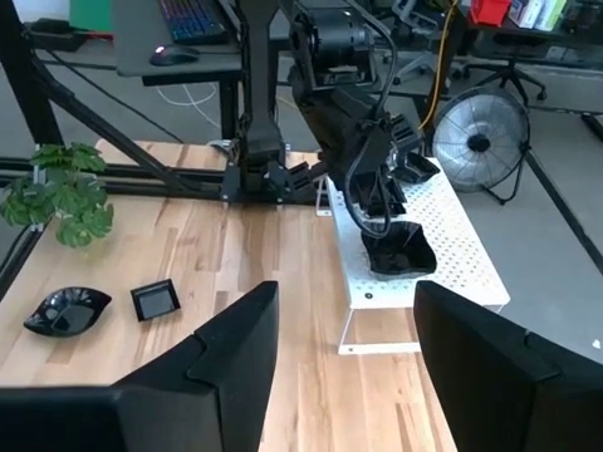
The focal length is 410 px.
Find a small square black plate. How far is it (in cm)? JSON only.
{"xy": [153, 296], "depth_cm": 63.1}
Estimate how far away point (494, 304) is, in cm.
53.3
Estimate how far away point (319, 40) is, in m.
0.402
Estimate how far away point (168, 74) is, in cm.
107.5
